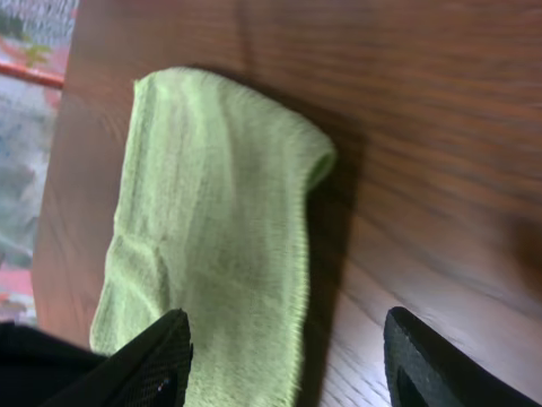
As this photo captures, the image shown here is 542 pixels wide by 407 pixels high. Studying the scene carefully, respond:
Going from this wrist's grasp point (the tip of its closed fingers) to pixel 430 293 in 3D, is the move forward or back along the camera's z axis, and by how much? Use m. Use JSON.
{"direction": "forward", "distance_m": 0.031}

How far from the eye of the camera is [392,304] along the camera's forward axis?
0.448 ft

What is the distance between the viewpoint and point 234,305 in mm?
215

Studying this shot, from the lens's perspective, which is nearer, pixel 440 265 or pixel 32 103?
pixel 440 265

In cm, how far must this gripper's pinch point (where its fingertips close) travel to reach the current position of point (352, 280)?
6.5

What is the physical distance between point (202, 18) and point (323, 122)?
0.572 ft

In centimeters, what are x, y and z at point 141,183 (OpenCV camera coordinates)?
(-12.2, -1.9, 35.0)

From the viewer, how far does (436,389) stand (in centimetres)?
6.4

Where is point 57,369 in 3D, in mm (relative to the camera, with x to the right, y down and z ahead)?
(-114, 88, 198)

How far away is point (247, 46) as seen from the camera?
0.232 metres

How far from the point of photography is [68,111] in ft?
2.303

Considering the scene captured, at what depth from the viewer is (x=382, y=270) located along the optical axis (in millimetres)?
141

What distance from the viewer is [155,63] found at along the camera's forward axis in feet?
1.176

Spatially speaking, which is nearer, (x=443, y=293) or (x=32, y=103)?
(x=443, y=293)

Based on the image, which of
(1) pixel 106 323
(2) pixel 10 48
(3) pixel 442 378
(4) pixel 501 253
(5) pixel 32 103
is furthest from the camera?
(5) pixel 32 103

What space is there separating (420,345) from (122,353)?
0.058 metres

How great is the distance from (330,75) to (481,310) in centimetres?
11.9

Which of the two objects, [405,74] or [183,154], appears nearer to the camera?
[405,74]

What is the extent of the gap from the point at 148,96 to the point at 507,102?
30.8 cm

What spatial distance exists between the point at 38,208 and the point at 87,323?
82.0 cm

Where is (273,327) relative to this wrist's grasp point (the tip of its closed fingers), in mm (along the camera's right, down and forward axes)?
(-1, 28, 90)

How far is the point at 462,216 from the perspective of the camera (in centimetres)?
12.0

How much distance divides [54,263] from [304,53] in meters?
0.638

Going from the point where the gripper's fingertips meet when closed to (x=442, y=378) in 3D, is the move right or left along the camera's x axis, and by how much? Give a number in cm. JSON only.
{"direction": "right", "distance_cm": 2.7}

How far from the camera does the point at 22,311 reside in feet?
3.980

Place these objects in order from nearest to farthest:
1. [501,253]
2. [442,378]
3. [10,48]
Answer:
[442,378]
[501,253]
[10,48]

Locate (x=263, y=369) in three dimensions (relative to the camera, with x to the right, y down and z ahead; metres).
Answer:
(-0.004, 0.084, 0.187)
